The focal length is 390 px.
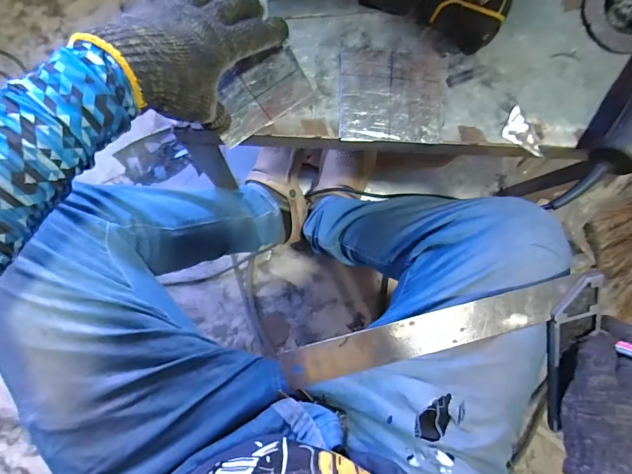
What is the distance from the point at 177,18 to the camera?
32.0 cm

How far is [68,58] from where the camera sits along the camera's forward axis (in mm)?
264

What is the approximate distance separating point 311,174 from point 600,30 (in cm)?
50.5

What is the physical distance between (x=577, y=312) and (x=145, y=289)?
17.06 inches

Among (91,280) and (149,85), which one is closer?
(149,85)

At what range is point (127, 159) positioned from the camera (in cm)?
91.5

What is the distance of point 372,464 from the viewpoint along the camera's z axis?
0.360 m

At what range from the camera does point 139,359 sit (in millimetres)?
376

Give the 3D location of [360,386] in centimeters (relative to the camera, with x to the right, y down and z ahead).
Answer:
(4.2, 14.3, 37.7)

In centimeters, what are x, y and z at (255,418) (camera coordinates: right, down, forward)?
(-5.8, 17.4, 38.1)

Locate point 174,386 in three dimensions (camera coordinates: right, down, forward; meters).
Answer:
(-0.136, 0.145, 0.384)

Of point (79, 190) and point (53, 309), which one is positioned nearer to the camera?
point (53, 309)

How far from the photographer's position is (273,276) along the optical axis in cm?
93.0

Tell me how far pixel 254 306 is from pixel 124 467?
1.822 ft

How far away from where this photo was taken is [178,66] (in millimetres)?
300

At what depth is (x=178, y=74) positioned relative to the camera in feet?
0.987

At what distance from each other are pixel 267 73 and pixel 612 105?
1.257 feet

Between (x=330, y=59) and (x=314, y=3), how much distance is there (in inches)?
2.57

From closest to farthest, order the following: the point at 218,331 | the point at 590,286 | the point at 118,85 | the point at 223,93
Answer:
the point at 118,85 < the point at 590,286 < the point at 223,93 < the point at 218,331

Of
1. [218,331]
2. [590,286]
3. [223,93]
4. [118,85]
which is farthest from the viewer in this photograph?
[218,331]

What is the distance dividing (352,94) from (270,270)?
57.5 centimetres

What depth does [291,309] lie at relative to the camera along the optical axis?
92.7 centimetres

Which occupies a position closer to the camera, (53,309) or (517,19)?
(53,309)
